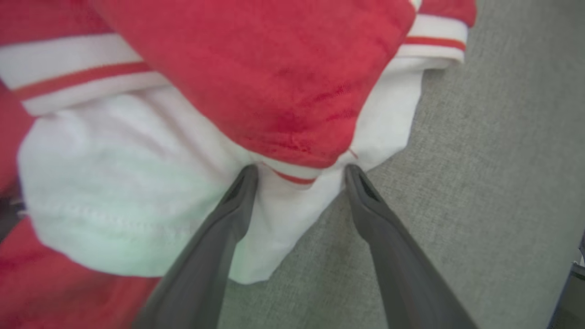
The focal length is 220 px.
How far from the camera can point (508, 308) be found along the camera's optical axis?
0.352 feet

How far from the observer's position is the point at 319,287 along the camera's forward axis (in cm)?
9.3

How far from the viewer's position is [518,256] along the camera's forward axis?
0.11m

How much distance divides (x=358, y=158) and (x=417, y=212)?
0.123 feet

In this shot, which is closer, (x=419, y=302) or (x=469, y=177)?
(x=419, y=302)

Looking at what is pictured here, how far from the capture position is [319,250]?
0.09 meters

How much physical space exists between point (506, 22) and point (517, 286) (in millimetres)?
132

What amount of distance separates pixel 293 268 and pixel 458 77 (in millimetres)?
113

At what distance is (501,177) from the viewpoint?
0.334 ft

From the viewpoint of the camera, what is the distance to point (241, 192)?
0.272 ft

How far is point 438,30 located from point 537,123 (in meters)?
0.07

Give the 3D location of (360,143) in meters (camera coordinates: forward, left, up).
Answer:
(0.097, -0.030, 0.006)

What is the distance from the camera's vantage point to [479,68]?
100 millimetres

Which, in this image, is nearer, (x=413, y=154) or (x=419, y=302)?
(x=419, y=302)

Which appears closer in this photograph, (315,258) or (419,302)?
(419,302)

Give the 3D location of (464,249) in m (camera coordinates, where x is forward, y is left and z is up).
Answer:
(0.101, -0.080, -0.043)

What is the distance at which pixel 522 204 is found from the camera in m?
0.10
